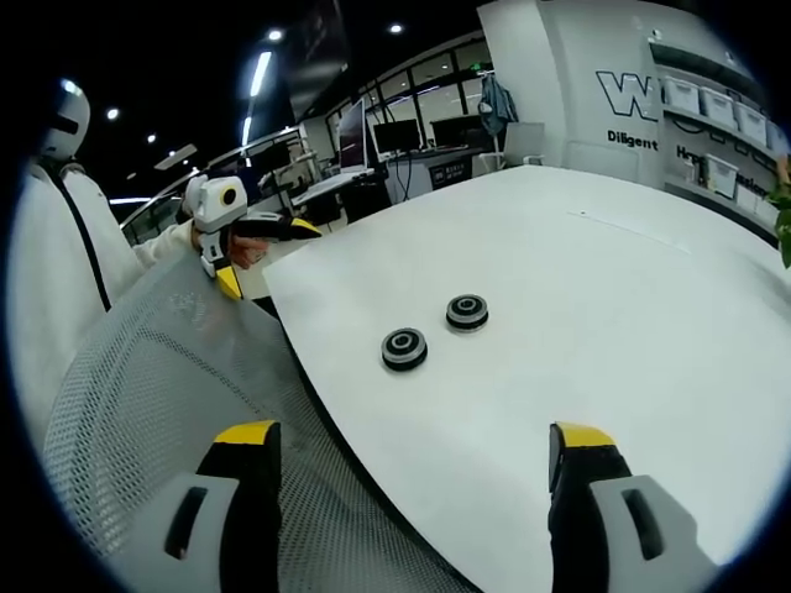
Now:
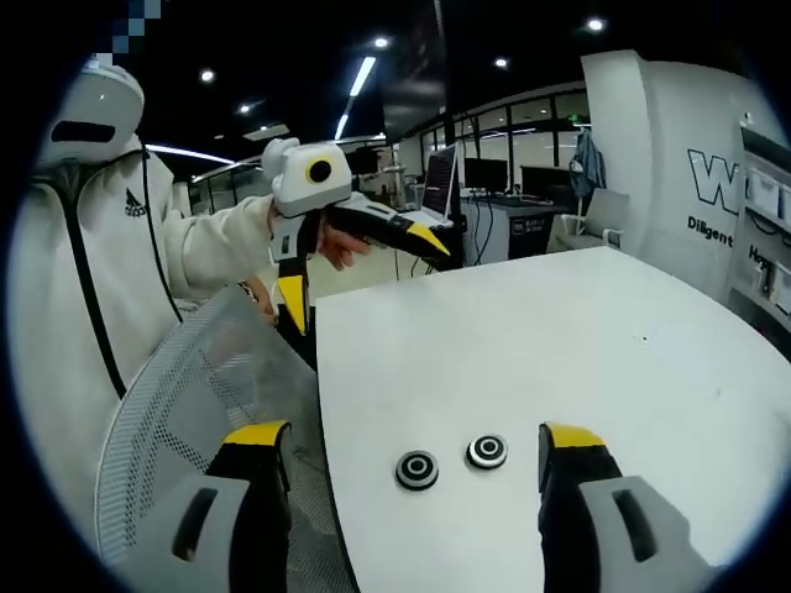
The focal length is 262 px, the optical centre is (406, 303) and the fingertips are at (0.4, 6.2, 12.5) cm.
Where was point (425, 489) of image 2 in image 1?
[415, 365]
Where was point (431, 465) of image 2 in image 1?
[416, 336]
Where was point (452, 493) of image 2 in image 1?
[443, 362]
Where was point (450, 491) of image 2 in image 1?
[440, 360]
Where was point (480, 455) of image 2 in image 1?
[459, 313]
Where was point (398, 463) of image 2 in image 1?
[382, 346]
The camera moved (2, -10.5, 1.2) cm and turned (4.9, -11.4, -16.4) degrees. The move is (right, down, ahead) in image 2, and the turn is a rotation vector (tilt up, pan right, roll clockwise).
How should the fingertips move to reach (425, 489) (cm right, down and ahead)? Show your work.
Match in image 1: (415, 365)
Lens distortion: too large to triangulate
Estimated depth ≈ 21.7 cm
Right of the camera ≈ 2.0 cm
Down from the camera ≈ 19.0 cm
Offset = (right, down, depth) − fingertips = (2.0, 19.0, 21.7) − (0.4, 6.2, 12.5) = (1.6, 12.8, 9.2) cm
Would closing now pinch that exact spot? no
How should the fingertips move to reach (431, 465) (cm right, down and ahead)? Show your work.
Match in image 1: (416, 336)
Lens distortion: too large to triangulate
Estimated depth ≈ 22.8 cm
Right of the camera ≈ 2.6 cm
Down from the camera ≈ 16.4 cm
Offset = (right, down, depth) − fingertips = (2.6, 16.4, 22.8) − (0.4, 6.2, 12.5) = (2.2, 10.2, 10.3) cm
Would closing now pinch that exact spot? no
